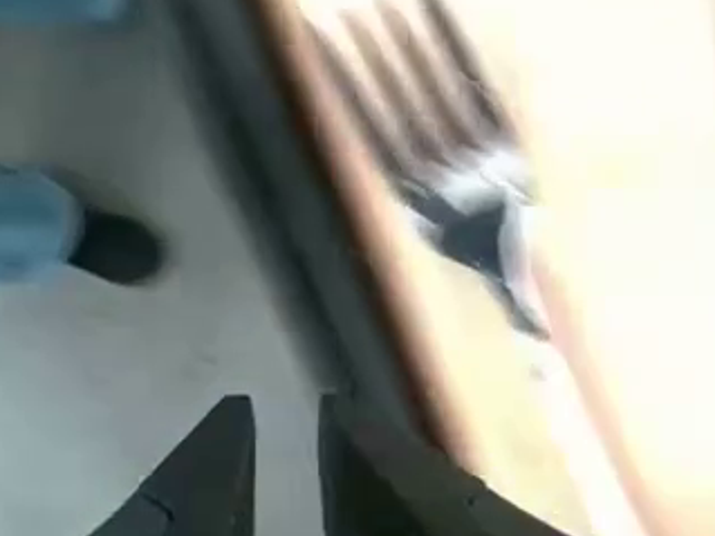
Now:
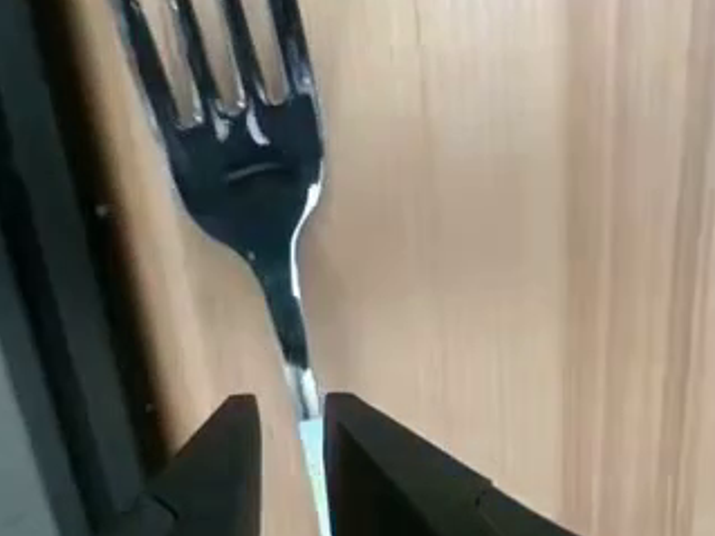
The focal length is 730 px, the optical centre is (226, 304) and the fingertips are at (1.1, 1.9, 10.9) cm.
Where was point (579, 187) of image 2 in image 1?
out of view
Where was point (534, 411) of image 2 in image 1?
out of view
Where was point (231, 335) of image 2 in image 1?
[480, 335]
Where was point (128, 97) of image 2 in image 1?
[369, 176]
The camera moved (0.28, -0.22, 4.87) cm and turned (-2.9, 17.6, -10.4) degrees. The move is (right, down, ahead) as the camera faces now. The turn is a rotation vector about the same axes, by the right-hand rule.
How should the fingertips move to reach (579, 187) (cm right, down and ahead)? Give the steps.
In image 1: out of view, so can't triangulate
Estimated depth ≈ 12.5 cm
Right of the camera = (x - centre x) × depth / focal length = (579 - 226) × 12.5 / 730 = 6.0 cm
Down from the camera = (y - centre y) × depth / focal length = (187 - 304) × 12.5 / 730 = -2.0 cm
From the fingertips = (right, down, depth) - fingertips = (6.0, -2.0, 12.5) - (1.1, 1.9, 10.9) = (4.9, -3.9, 1.6) cm
Between the fingers? no
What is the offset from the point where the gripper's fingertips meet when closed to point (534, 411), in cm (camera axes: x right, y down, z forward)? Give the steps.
In image 1: out of view, so can't triangulate
Estimated depth ≈ 14.1 cm
Right of the camera = (x - centre x) × depth / focal length = (534 - 226) × 14.1 / 730 = 5.9 cm
Down from the camera = (y - centre y) × depth / focal length = (411 - 304) × 14.1 / 730 = 2.1 cm
From the fingertips = (right, down, depth) - fingertips = (5.9, 2.1, 14.1) - (1.1, 1.9, 10.9) = (4.8, 0.2, 3.2) cm
Between the fingers? no
